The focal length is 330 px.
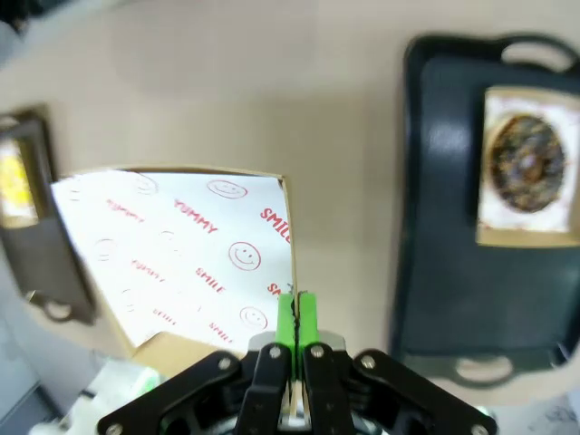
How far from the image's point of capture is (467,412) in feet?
0.225

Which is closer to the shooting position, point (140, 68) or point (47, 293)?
point (140, 68)

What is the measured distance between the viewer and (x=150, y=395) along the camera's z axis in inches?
3.09

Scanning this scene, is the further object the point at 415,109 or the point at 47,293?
the point at 47,293

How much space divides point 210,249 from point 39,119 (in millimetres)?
461

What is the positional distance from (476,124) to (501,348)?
0.294 meters

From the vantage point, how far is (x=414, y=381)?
8.5 centimetres

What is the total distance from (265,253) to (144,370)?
781 mm

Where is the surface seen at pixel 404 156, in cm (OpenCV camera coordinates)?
(10.7, -6.7, 30.4)

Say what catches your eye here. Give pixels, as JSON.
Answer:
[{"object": "box", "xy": [173, 246]}]

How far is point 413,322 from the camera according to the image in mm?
367

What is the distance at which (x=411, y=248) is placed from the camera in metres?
0.332

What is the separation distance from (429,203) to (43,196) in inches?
22.17

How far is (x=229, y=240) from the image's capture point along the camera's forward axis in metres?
0.144

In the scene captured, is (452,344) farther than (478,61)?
Yes

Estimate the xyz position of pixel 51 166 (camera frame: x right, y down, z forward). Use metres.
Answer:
(-0.381, -0.092, 0.411)

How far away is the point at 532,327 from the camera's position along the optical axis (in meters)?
0.336

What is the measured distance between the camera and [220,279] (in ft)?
0.509
